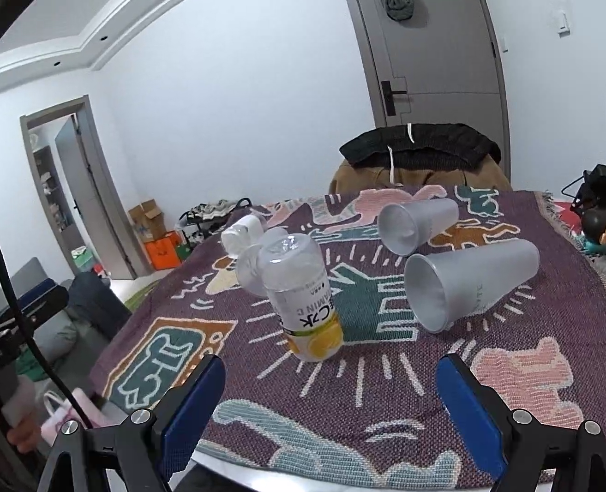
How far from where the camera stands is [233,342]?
34.8cm

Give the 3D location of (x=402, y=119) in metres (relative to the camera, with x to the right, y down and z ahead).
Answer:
(0.594, -0.804, 1.569)

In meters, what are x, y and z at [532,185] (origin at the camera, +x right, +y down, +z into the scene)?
(1.236, -0.381, 1.164)

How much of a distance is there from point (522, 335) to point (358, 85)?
1.737 meters

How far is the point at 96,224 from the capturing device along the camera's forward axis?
100.66 inches

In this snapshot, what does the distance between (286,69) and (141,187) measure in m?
1.759

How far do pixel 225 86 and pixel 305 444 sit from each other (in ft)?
7.046

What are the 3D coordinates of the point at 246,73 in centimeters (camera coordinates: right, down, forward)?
(-41.3, -121.2, 169.8)

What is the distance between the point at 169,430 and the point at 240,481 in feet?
0.636

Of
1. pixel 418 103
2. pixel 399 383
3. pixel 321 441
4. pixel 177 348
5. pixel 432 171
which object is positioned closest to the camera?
pixel 321 441

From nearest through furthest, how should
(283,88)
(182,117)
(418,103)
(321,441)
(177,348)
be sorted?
(321,441) → (177,348) → (418,103) → (283,88) → (182,117)

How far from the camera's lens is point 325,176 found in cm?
192.2

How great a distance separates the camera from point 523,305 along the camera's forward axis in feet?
0.846

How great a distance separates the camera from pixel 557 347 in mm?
189

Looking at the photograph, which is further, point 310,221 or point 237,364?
point 310,221

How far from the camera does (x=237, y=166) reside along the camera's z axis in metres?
2.071

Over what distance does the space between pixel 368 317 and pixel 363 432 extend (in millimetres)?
152

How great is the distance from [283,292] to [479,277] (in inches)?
7.73

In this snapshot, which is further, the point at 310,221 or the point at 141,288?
the point at 141,288

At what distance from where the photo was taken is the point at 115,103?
204.3 cm

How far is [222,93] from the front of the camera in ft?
5.936

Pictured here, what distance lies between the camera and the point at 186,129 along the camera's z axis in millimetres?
2020

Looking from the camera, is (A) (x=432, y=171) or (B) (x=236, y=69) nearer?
(A) (x=432, y=171)
